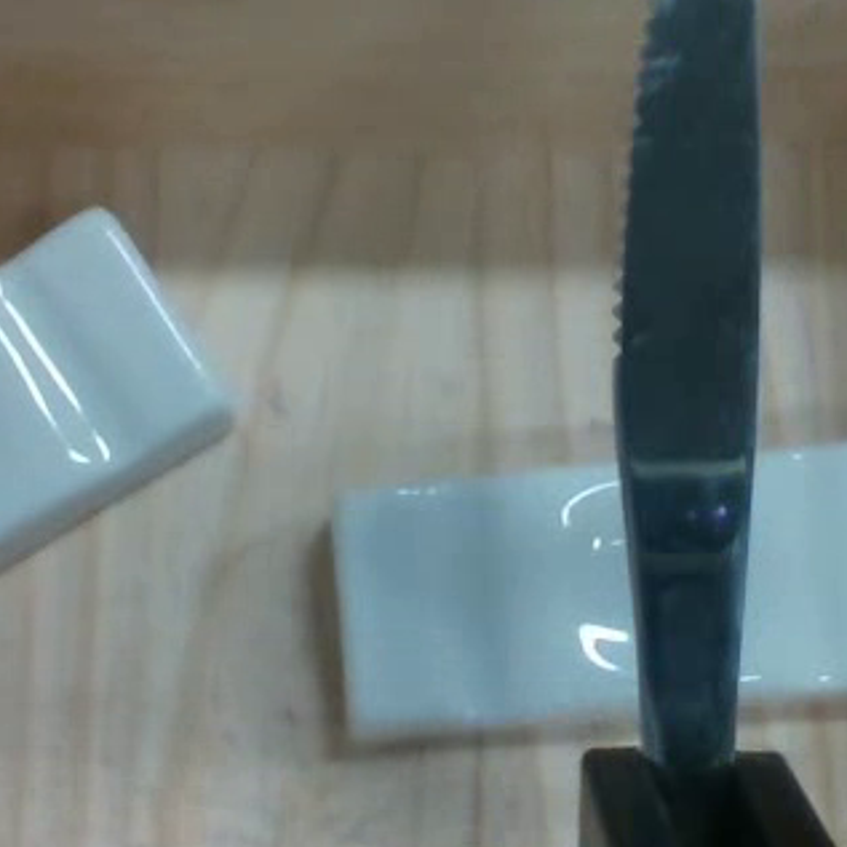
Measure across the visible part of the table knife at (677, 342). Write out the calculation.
Actual size ≈ 1.4 cm
Opposite edges: (619, 341), (760, 345)
Size in pixels = √((760 − 619)² + (345 − 341)²) = 141 px
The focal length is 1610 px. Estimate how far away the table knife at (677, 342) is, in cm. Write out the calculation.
Distance = focal length × actual size ÷ size in pixels = 1610 × 1.4 ÷ 141 = 16.0 cm
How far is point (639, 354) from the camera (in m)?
0.16
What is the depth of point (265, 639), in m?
0.31
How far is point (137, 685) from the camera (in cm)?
30.4
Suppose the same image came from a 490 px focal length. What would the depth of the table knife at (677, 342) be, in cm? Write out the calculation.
Distance = focal length × actual size ÷ size in pixels = 490 × 1.4 ÷ 141 = 4.9 cm
